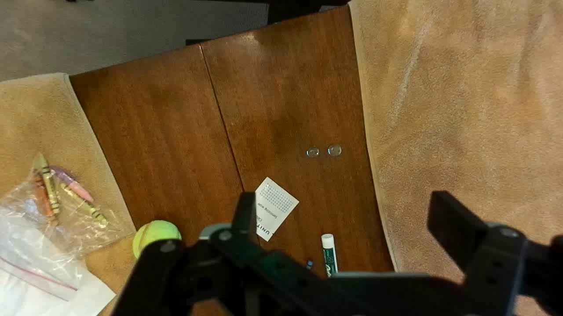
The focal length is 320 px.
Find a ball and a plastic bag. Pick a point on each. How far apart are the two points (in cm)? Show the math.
Ball: at (157, 231), depth ≈ 44.5 cm
Plastic bag: at (47, 240), depth ≈ 44.4 cm
Difference in the image plane ≈ 15.0 cm
Depth difference = 44.5 - 44.4 = 0.1 cm
Straight-line distance = √(difference in the image plane² + depth difference²) = √(15.0² + 0.1²) = 15.0 cm
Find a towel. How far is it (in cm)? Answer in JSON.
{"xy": [460, 58], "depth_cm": 48.6}
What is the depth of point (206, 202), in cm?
48.7
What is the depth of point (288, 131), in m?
0.49
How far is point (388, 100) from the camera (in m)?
0.49
